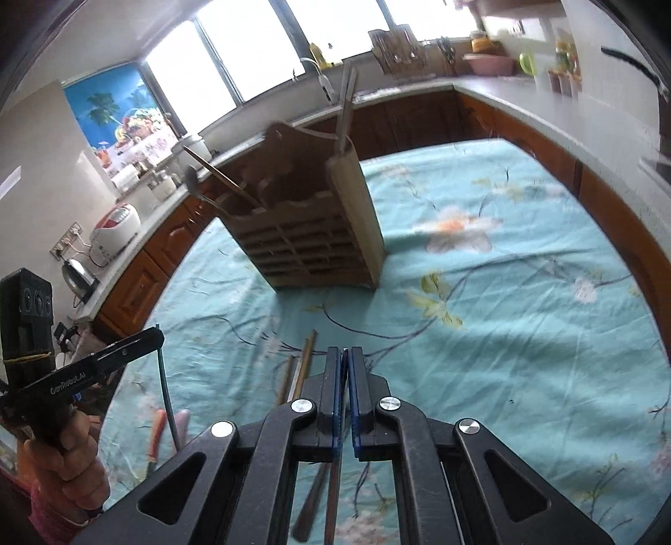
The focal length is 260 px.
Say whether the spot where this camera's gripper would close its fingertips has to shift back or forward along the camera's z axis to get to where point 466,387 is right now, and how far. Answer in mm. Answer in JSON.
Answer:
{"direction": "forward", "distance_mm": 28}

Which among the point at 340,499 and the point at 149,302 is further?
the point at 149,302

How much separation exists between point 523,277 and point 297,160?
238 millimetres

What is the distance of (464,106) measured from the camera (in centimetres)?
76.0

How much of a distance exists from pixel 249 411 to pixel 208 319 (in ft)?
0.536

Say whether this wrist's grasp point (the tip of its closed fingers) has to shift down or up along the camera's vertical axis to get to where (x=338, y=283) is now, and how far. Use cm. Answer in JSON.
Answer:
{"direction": "up", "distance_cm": 4.0}

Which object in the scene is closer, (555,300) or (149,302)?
(555,300)

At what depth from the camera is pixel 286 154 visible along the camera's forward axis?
0.732ft

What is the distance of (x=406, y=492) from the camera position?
4.5 cm

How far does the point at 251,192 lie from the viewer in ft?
0.828

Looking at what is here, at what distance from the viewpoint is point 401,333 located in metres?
0.209

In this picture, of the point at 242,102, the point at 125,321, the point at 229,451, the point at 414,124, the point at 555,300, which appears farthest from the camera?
the point at 242,102

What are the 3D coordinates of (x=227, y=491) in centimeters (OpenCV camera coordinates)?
(-3.1, 5.6, 4.9)

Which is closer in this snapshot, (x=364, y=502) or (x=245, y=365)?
(x=364, y=502)

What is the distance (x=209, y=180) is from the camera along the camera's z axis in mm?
1210

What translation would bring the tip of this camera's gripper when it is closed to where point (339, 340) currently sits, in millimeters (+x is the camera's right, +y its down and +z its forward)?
(-2, 11, 98)

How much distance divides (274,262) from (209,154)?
5.794 feet

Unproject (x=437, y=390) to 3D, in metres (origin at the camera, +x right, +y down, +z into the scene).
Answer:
(0.070, 0.074, 0.166)

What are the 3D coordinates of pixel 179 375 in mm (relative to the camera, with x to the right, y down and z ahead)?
(-206, 113, 270)

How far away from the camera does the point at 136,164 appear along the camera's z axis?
3.970 feet

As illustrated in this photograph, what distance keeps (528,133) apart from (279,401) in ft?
2.181

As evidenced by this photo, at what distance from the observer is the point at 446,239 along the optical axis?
0.258 m

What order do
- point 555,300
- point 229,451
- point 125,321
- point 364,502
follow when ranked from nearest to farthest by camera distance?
point 229,451
point 364,502
point 555,300
point 125,321

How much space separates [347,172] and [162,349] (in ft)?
1.187

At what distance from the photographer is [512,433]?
121mm

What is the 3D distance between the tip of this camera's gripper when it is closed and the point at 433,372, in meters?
0.087

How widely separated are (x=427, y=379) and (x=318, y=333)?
11.0 centimetres
